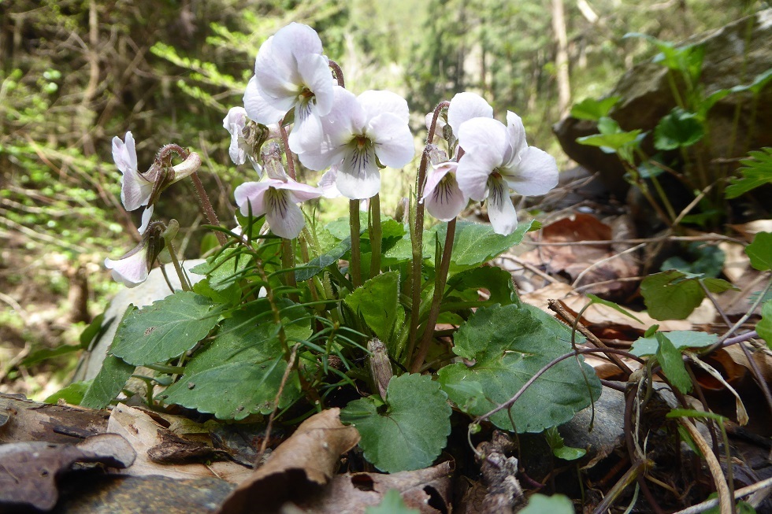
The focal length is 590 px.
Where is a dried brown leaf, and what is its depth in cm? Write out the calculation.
Position in the image: (159, 445)
Opposite edges: (109, 421), (238, 482)
Span in pixels = sqrt((238 - 109)^2 + (482 - 421)^2) = 143 px
Actual span ≈ 2.8 cm
Distance from the camera = focal length * actual span / span in pixels = 590 * 2.8 / 143 = 11.6 cm
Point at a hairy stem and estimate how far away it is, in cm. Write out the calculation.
Position in the image: (435, 298)
Opposite edges: (417, 371), (454, 218)
Span in pixels = sqrt((454 - 417)^2 + (371 - 218)^2) = 157 px
Actual span ≈ 3.4 cm
Distance from the camera = focal length * actual span / span in pixels = 590 * 3.4 / 157 = 12.8 cm
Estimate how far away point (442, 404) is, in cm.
11.0
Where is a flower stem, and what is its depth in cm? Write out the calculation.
Position in the image: (418, 228)
Opposite edges: (409, 358), (439, 103)
Span in pixels = sqrt((439 - 409)^2 + (358 - 103)^2) = 257 px
Actual span ≈ 5.6 cm
Distance from the camera = focal length * actual span / span in pixels = 590 * 5.6 / 257 = 12.9 cm
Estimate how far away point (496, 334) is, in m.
0.127
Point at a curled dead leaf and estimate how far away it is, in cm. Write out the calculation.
Position in the image: (296, 465)
Opposite edges: (219, 512), (350, 426)
Span in pixels = sqrt((350 - 219)^2 + (512 - 426)^2) = 157 px
Actual span ≈ 2.5 cm
Distance from the camera = focal length * actual span / span in pixels = 590 * 2.5 / 157 = 9.4 cm
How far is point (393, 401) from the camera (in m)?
0.114
